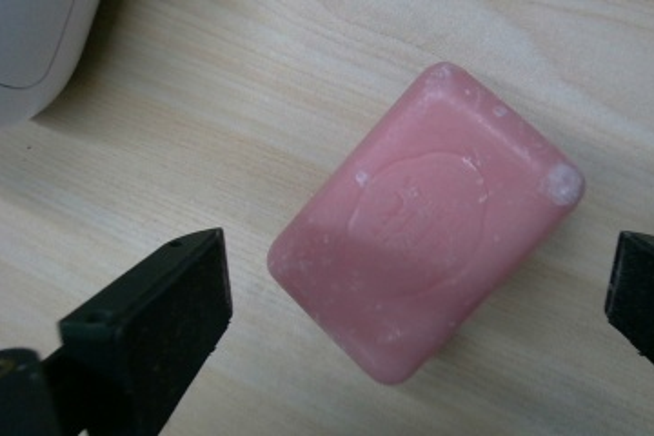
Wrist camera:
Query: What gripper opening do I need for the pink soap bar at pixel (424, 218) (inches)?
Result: 2.0 inches
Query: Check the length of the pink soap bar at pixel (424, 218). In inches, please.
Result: 2.9 inches
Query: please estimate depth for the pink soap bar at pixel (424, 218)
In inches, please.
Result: 4.0 inches
